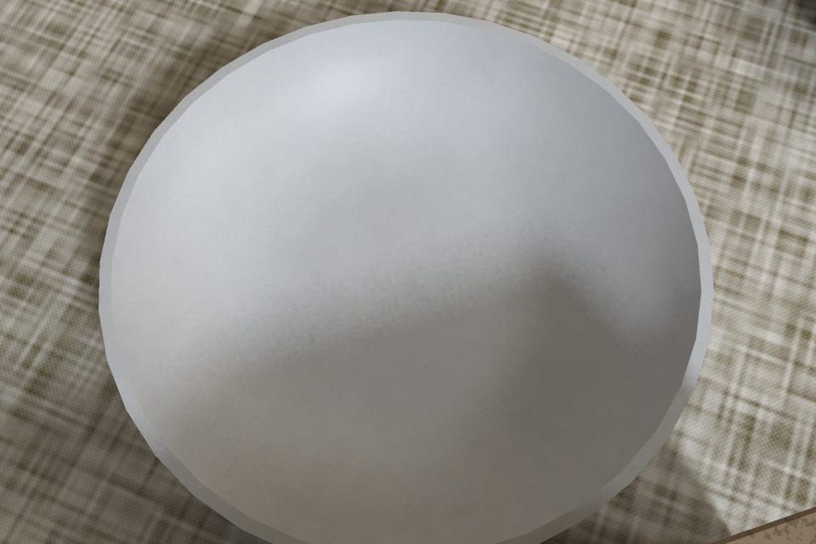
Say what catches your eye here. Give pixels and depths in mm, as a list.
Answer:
- bowl (405, 286): 248 mm

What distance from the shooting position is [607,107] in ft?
0.803

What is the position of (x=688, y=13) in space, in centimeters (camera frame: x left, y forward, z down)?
(-9.0, 29.1, -8.3)

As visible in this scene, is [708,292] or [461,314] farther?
[461,314]

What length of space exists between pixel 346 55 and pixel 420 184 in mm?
42

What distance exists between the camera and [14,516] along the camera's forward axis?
0.745 ft

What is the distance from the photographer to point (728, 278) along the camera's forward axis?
0.253m

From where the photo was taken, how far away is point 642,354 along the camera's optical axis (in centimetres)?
22.6

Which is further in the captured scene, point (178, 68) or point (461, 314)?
point (178, 68)

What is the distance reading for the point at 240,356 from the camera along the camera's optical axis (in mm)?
237

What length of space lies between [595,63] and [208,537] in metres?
0.179

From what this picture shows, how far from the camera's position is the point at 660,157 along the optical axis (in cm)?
23.6

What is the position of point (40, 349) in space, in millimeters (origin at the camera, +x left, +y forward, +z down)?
(99, 245, 21)

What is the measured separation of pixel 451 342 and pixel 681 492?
0.226 feet

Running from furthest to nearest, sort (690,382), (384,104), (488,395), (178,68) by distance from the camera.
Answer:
(178,68) → (384,104) → (488,395) → (690,382)

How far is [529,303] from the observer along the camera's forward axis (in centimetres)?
24.6

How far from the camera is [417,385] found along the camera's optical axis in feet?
0.775

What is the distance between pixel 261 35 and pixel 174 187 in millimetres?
72
